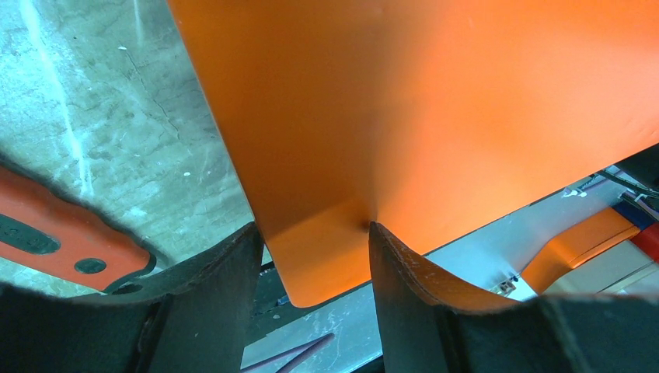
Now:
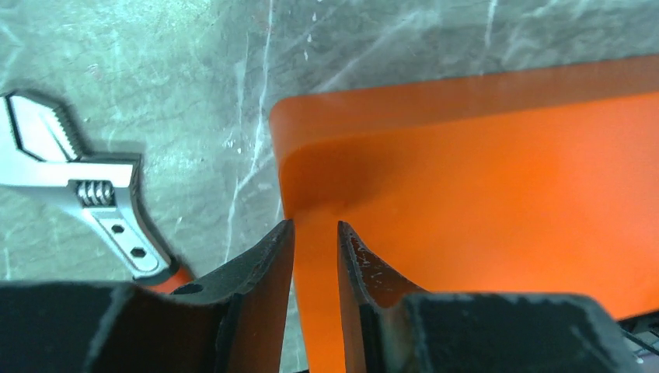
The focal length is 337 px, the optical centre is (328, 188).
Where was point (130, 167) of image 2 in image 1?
out of view
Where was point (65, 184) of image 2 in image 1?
out of view
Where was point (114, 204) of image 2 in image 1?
out of view
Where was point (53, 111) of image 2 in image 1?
out of view
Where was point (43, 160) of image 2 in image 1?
out of view
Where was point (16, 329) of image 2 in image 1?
on the gripper
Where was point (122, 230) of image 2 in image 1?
out of view
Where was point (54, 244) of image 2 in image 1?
out of view
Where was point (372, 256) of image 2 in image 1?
on the gripper
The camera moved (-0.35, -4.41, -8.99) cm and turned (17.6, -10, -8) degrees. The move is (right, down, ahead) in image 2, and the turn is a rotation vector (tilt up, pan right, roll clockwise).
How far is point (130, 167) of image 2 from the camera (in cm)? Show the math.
In image 1: out of view, so can't triangulate
Depth by eye ≈ 17.8 cm
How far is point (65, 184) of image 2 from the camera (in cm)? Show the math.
In image 1: out of view, so can't triangulate
Depth by eye ≈ 17.5 cm
